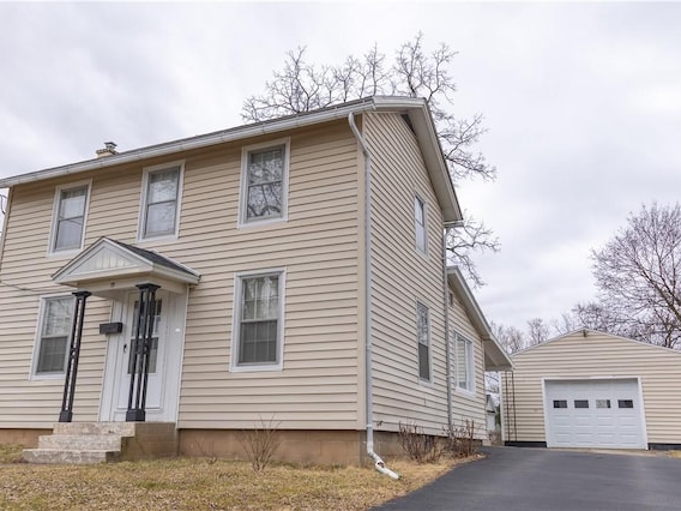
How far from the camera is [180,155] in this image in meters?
10.6

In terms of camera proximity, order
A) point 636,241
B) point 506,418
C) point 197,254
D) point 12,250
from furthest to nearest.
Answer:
point 636,241
point 506,418
point 12,250
point 197,254

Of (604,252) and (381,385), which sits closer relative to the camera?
(381,385)

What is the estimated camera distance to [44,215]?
11660 millimetres

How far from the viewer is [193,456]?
349 inches

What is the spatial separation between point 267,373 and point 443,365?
4.92 m

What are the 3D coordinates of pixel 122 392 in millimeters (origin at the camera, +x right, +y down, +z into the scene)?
(-3714, 2342, 9697)

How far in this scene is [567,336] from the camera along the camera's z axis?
20.3m

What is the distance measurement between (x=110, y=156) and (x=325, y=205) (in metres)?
4.56

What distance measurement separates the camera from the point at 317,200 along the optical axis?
30.5 ft

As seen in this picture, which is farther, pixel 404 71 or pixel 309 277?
pixel 404 71

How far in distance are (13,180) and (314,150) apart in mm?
6628

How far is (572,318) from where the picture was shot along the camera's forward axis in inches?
1860

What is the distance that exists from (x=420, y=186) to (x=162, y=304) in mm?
5845

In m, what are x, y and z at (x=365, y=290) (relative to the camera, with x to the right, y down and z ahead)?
(0.36, 0.52, 8.45)

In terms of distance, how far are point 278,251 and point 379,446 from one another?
11.1 feet

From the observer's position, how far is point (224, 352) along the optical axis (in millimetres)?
9146

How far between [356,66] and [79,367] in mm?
15324

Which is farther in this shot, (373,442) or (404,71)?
(404,71)

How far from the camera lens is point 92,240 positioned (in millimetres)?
10974

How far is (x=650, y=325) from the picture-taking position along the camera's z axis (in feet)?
84.7

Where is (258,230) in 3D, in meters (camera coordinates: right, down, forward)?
(-1.38, -0.41, 9.55)

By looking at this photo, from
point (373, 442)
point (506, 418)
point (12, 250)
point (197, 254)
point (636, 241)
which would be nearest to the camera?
point (373, 442)
